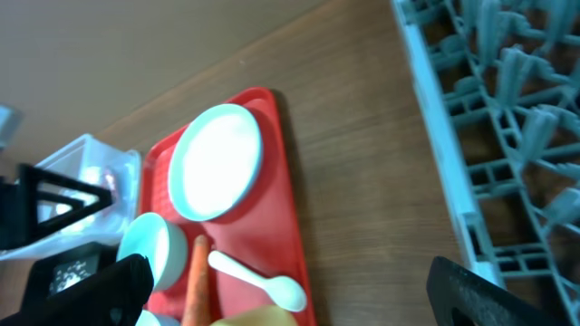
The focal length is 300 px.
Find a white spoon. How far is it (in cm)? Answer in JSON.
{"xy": [285, 291], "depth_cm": 31.9}
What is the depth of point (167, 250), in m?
0.394
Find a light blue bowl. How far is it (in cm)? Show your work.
Location: (218, 148)
Edges: (187, 218), (243, 107)
Size in pixels = √((243 − 187)² + (218 − 107)²) = 124 px
Real size ≈ 18.6 cm
Depth = focal length × real size / size in pixels = 300 × 18.6 / 124 = 45.0 cm
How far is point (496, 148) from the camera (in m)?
0.265
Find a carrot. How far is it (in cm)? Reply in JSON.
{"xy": [196, 312], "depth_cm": 35.6}
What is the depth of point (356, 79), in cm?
37.6
